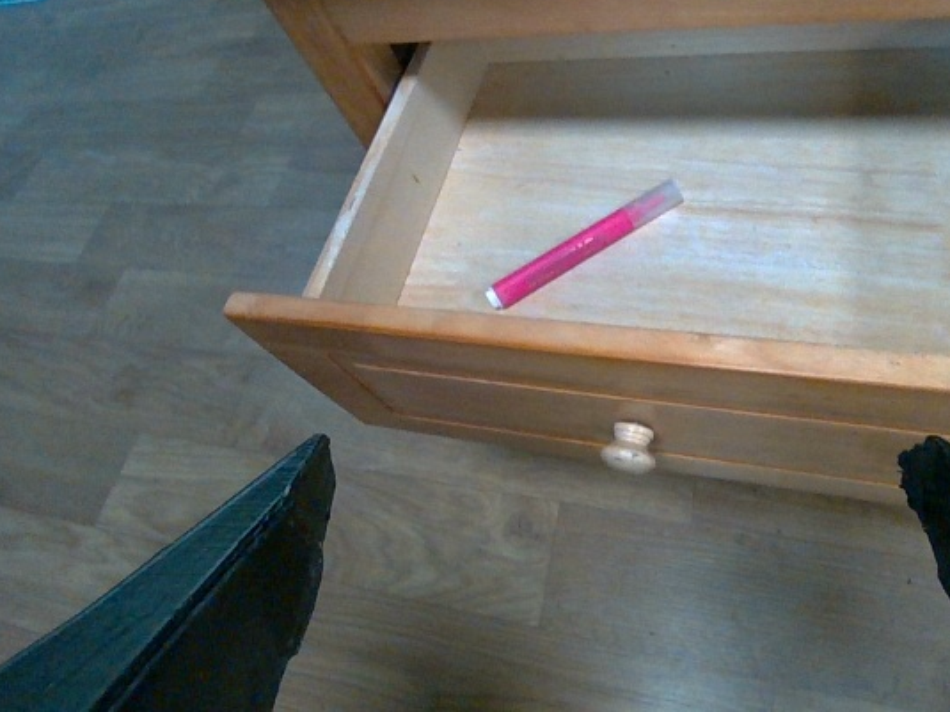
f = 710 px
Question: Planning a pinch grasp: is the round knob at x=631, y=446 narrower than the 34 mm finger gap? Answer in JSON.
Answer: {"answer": true}

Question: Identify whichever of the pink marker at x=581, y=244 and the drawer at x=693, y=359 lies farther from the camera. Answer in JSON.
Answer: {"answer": "pink marker"}

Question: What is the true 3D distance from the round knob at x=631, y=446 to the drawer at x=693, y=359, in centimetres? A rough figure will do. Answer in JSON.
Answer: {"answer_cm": 7}

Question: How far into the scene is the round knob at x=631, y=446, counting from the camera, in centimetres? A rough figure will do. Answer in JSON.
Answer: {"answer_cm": 31}

